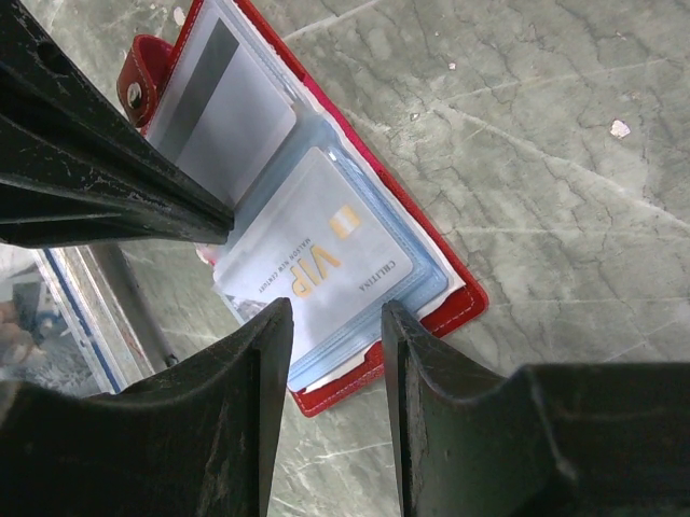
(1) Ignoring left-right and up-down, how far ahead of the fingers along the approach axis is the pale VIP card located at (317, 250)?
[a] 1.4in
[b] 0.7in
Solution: b
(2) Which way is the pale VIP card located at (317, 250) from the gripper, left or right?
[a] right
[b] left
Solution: b
